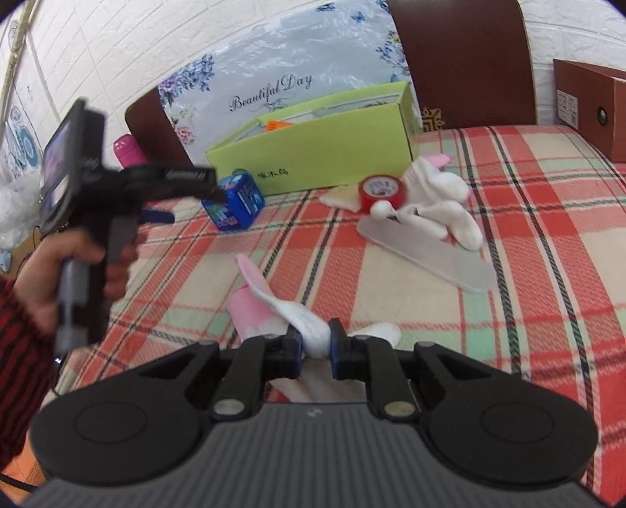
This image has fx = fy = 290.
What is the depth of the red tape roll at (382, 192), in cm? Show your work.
Real size ≈ 4.9 cm
Edges: (358, 196), (406, 188)
Apparent size = sqrt((406 - 358)^2 + (196 - 188)^2) = 49 px
Distance from the camera = focal length * real size / apparent size = 290 * 4.9 / 49 = 29.0 cm
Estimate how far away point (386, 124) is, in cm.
27.3
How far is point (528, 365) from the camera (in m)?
0.127
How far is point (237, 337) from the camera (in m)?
0.221
